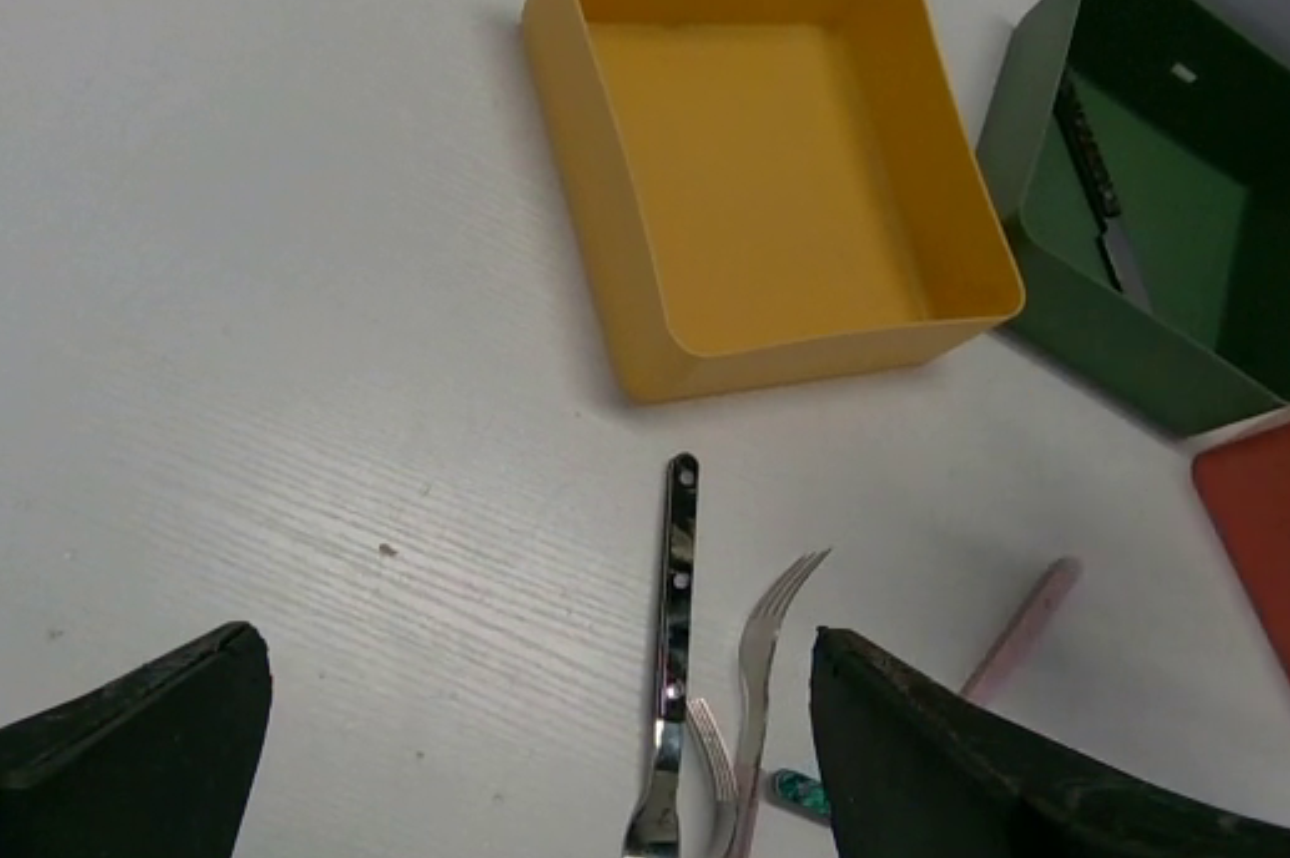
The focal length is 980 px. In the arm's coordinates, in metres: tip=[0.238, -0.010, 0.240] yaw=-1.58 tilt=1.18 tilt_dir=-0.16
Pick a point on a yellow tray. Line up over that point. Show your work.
Yellow tray: at (784, 218)
Spot straight below the gripper: (343, 739)
Error right in the image ~ 0.193 m
Error up in the image ~ 0.254 m
Image right, in the arm's axes = (cos(yaw), sin(yaw)) = (cos(-1.58), sin(-1.58)) = (-0.009, -1.000)
Image up, in the arm's axes = (-sin(yaw), cos(yaw)) = (1.000, -0.009)
Move = error right * image right + error up * image up = 0.193 * (-0.009, -1.000) + 0.254 * (1.000, -0.009) = (0.252, -0.195) m
New position = tip + move = (0.238, -0.010) + (0.252, -0.195) = (0.490, -0.205) m
Length of the move = sqrt(0.252**2 + (-0.195)**2) = 0.319 m
Already lined up (within 0.02 m)? 0.319 >= 0.02, so no
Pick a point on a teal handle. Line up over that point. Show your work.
Teal handle: at (797, 791)
Spot straight below the gripper: (343, 739)
Error right in the image ~ 0.186 m
Error up in the image ~ -0.017 m
Image right, in the arm's axes = (cos(yaw), sin(yaw)) = (cos(-1.58), sin(-1.58)) = (-0.009, -1.000)
Image up, in the arm's axes = (-sin(yaw), cos(yaw)) = (1.000, -0.009)
Move = error right * image right + error up * image up = 0.186 * (-0.009, -1.000) + (-0.017) * (1.000, -0.009) = (-0.019, -0.186) m
New position = tip + move = (0.238, -0.010) + (-0.019, -0.186) = (0.219, -0.196) m
Length of the move = sqrt((-0.019)**2 + (-0.186)**2) = 0.187 m
Already lined up (within 0.02 m)? 0.187 >= 0.02, so no
